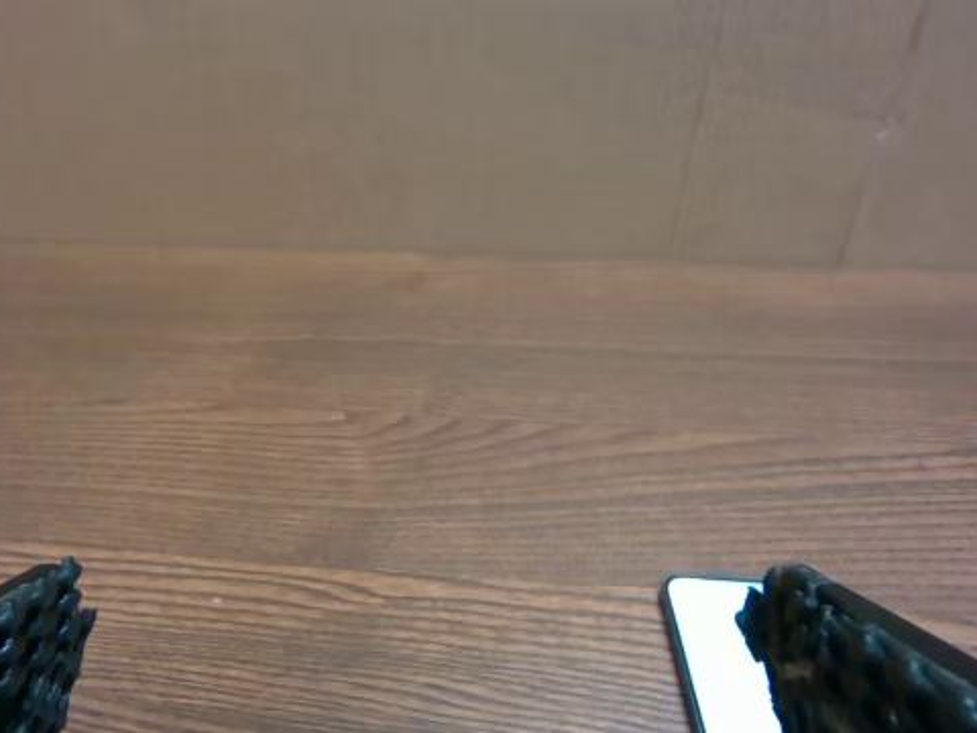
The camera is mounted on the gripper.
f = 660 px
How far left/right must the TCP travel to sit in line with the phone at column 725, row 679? Right by 12.8 centimetres.
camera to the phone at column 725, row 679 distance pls 25.6 centimetres.
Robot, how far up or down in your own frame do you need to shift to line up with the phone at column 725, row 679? Down by 14.9 centimetres.
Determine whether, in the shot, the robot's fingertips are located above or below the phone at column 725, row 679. Above.
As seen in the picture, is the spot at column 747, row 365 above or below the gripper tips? Above.
